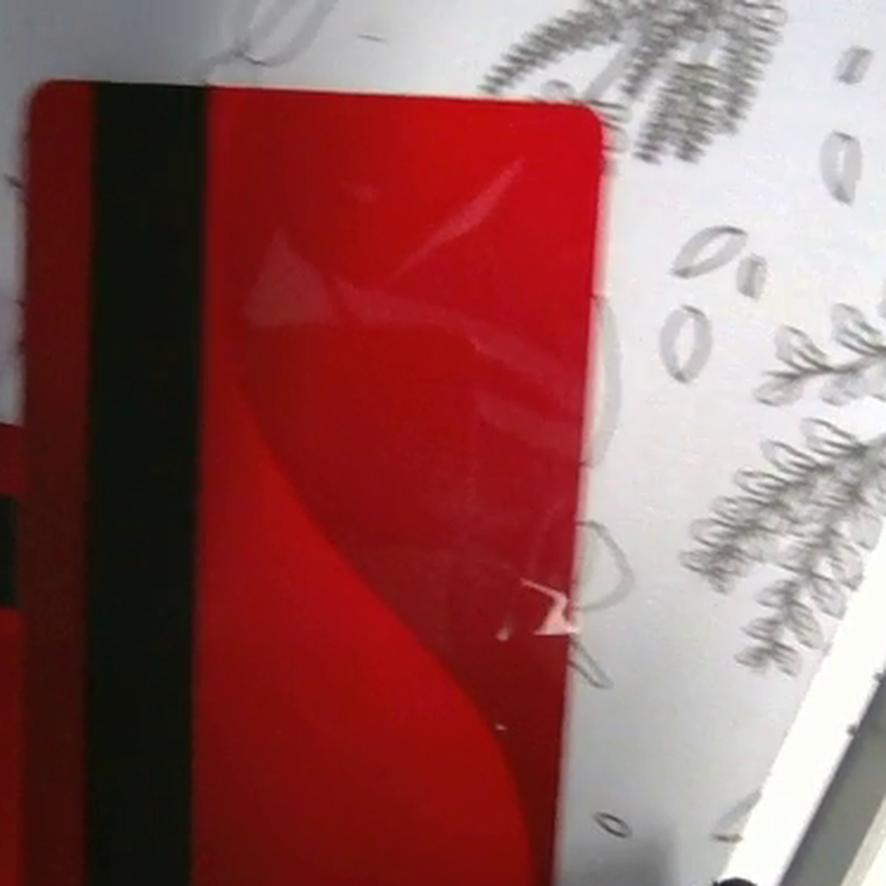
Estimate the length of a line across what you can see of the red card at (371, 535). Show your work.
Physical span ≈ 5.3 cm
Opposite edges: (21, 520), (575, 544)
Span in pixels = √((575 − 21)² + (544 − 520)²) = 555 px
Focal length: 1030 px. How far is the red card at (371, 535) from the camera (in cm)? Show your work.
Distance from the camera = focal length × physical span / span in pixels = 1030 × 5.3 / 555 = 9.8 cm
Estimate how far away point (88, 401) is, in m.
0.097
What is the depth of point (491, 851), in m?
0.103
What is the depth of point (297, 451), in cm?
9.8
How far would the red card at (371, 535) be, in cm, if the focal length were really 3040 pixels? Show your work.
Distance from the camera = focal length × physical span / span in pixels = 3040 × 5.3 / 555 = 29.0 cm
